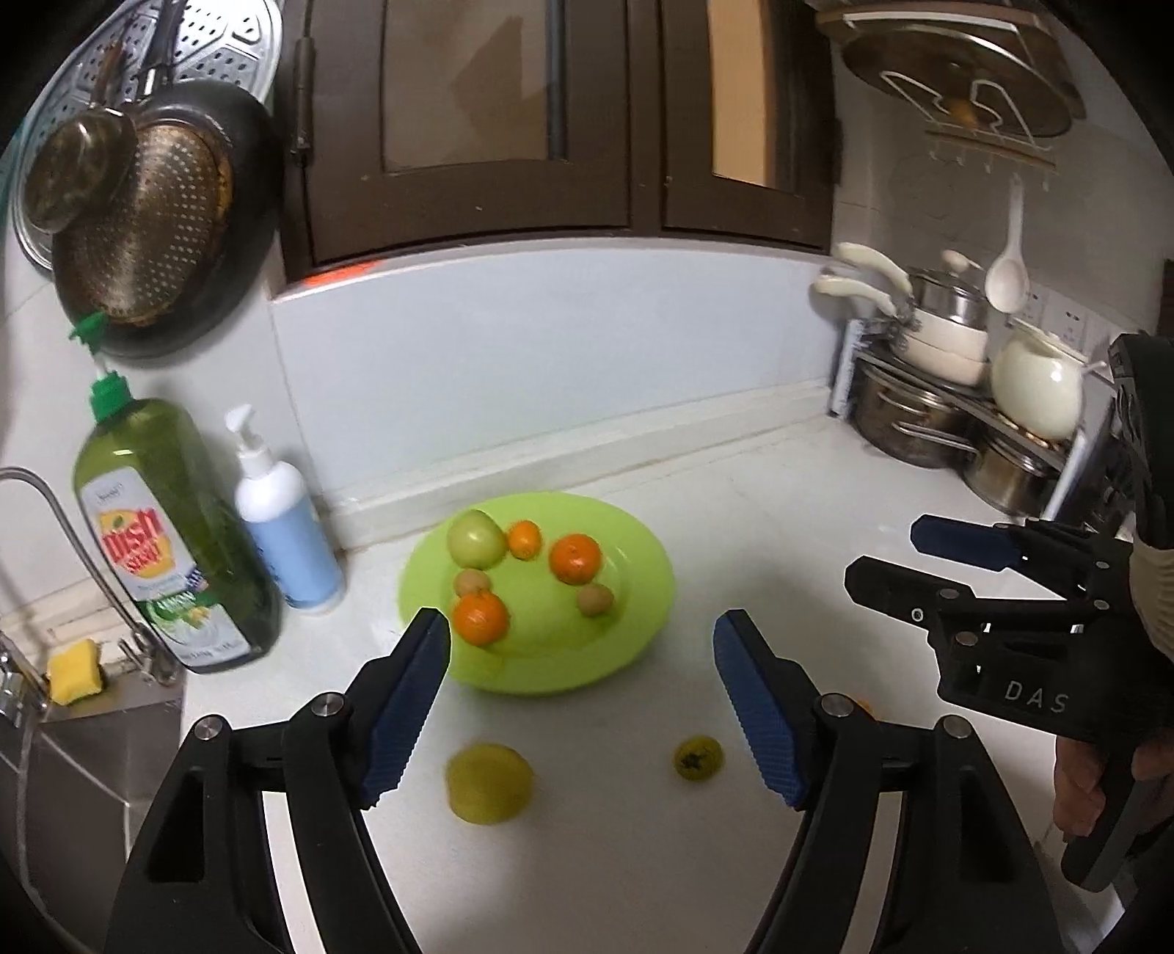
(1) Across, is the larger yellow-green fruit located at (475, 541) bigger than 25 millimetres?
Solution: yes
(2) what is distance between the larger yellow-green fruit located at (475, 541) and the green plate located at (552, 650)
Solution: Estimated: 108 millimetres.
